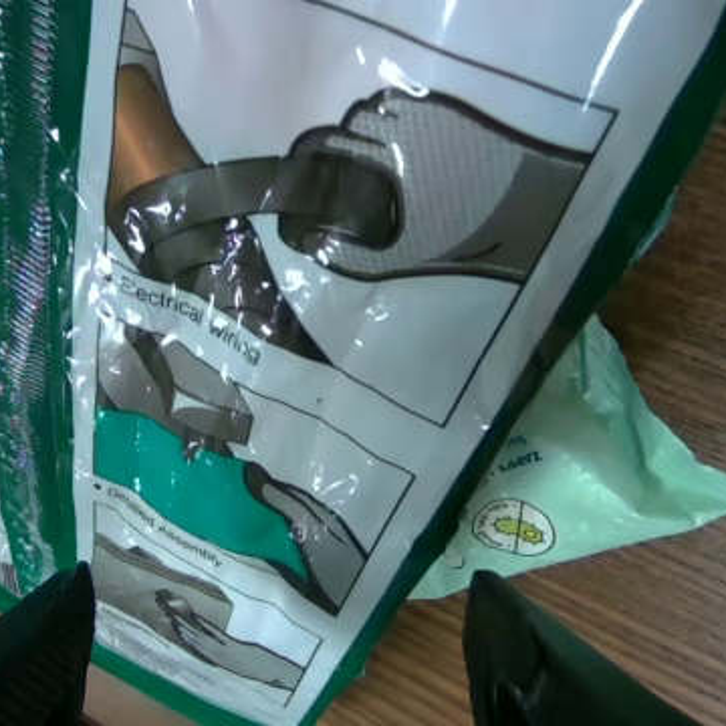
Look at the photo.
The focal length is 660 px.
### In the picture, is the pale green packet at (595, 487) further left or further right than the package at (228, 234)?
right

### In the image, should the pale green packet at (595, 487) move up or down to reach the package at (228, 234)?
up

